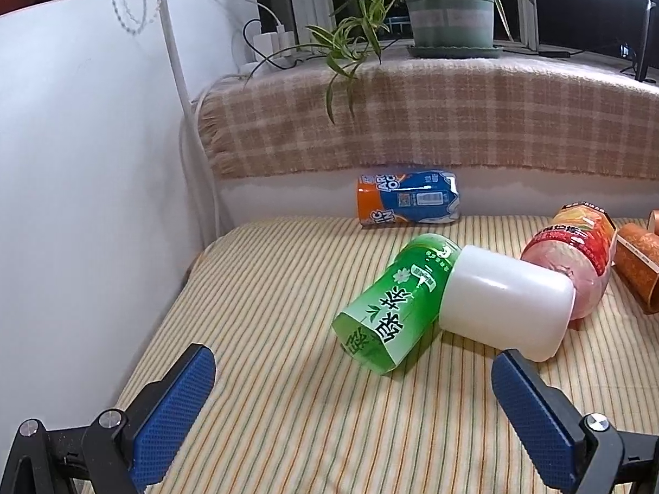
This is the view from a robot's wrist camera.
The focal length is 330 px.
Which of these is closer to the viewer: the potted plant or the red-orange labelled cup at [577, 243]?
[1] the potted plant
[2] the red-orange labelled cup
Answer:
[2]
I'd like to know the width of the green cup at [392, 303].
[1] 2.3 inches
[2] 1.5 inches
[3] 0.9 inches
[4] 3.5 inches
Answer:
[1]
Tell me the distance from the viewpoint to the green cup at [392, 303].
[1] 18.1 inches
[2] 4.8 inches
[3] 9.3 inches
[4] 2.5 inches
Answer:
[3]
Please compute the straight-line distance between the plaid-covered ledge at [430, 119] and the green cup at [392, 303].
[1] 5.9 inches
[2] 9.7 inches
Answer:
[2]
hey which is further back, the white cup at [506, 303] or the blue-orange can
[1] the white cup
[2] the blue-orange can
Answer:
[2]
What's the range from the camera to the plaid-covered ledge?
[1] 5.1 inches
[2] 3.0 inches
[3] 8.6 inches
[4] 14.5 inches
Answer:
[4]
